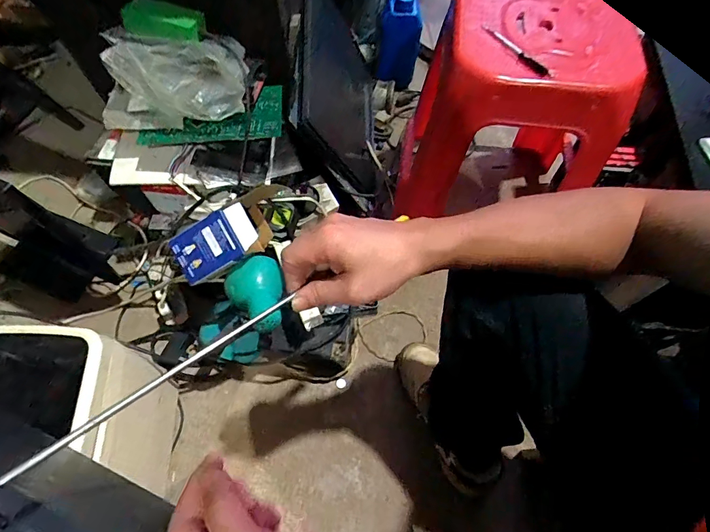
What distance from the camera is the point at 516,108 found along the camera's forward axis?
0.527 m

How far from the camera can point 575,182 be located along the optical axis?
63.4 cm

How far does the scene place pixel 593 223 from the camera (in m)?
0.349

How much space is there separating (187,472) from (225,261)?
444mm

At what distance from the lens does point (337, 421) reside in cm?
75.4

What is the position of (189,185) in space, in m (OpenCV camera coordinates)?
(-0.301, -0.146, 0.730)

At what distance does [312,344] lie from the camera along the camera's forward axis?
70.8 centimetres

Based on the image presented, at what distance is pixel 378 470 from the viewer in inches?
28.26

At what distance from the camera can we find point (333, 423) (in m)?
0.754

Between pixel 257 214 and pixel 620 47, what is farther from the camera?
pixel 257 214

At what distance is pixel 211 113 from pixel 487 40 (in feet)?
1.401

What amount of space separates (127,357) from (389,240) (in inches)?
19.32

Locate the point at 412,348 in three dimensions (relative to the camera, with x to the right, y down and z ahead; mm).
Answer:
(111, 157, 767)

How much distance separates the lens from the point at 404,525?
2.220ft

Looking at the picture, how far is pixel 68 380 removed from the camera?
0.517 metres

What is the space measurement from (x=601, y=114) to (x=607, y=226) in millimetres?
271

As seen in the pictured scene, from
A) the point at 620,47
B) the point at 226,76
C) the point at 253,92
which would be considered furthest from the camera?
the point at 253,92

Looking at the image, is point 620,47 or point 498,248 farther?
point 620,47

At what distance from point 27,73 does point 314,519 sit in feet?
4.138

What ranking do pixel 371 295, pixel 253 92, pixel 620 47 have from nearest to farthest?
1. pixel 371 295
2. pixel 620 47
3. pixel 253 92

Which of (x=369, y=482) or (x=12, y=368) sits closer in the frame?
(x=12, y=368)

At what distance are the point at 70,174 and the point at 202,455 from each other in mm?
789

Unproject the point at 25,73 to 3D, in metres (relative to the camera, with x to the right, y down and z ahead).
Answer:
(-0.848, -0.495, 1.029)
